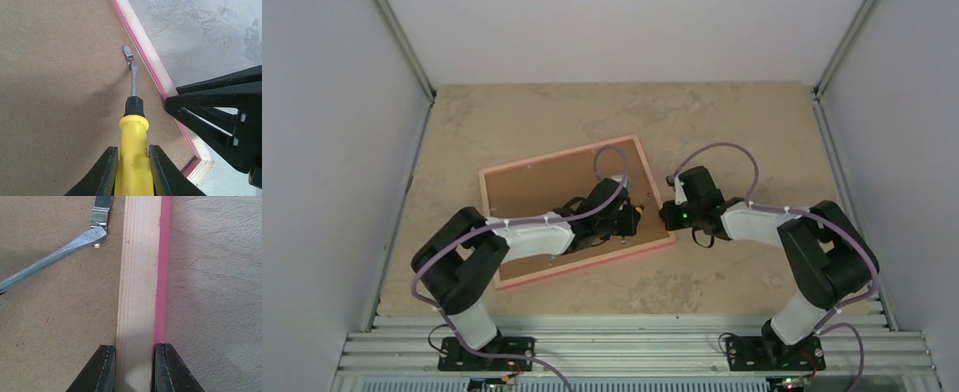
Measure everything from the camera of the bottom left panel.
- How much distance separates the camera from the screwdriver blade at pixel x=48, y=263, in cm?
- Depth: 11.2 cm.
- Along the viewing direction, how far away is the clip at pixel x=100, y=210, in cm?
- It's 10.9 cm away.
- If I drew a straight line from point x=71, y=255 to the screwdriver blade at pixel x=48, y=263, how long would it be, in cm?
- My estimate is 1.0 cm.
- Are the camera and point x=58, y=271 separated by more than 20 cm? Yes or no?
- No
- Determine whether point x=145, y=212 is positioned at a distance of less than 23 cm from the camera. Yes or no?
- Yes
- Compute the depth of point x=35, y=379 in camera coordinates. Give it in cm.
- 11.6 cm.
